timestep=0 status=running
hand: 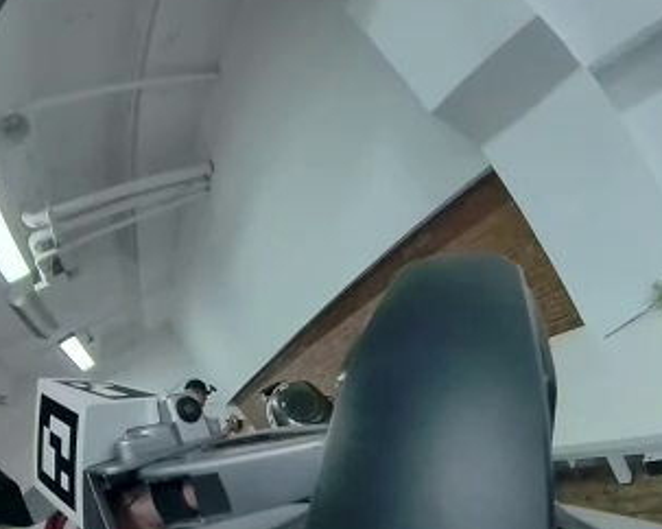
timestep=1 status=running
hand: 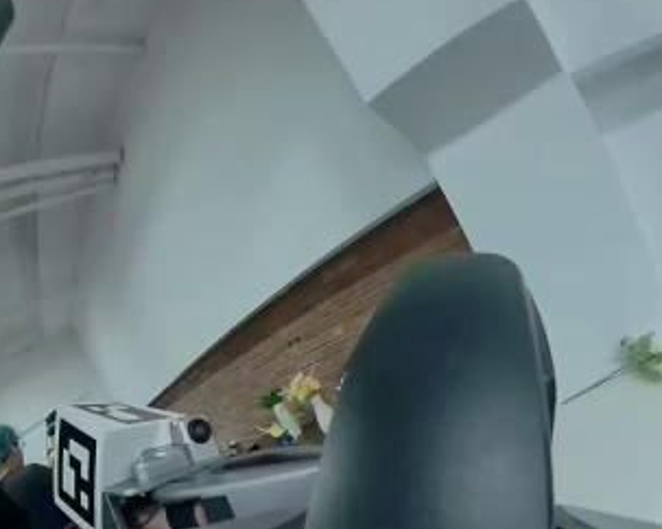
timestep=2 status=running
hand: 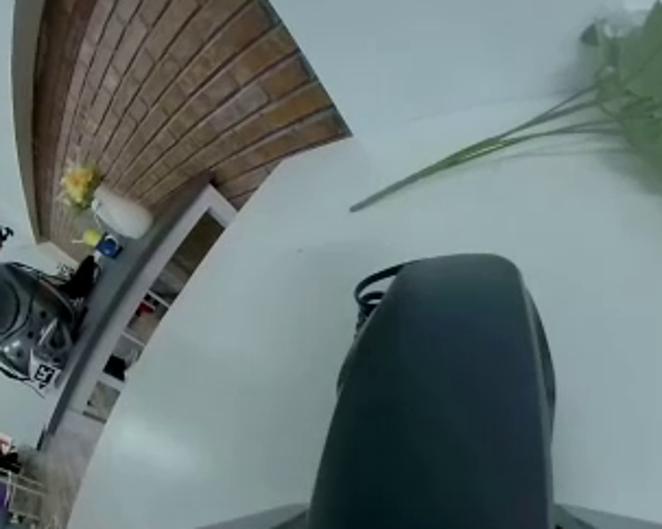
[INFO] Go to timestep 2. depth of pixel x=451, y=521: 0.05 m
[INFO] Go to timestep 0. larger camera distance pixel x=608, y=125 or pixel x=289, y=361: pixel x=289, y=361
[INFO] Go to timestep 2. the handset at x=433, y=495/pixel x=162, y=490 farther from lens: pixel x=162, y=490
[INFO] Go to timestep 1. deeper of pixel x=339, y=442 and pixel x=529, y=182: pixel x=529, y=182
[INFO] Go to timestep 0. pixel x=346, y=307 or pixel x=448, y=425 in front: pixel x=448, y=425
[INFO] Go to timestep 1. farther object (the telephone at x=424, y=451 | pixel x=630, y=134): pixel x=630, y=134
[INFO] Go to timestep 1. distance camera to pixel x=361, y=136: 1.04 m
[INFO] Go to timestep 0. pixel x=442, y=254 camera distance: 1.47 m
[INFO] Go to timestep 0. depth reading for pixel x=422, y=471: 0.06 m
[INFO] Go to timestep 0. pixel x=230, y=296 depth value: 3.11 m
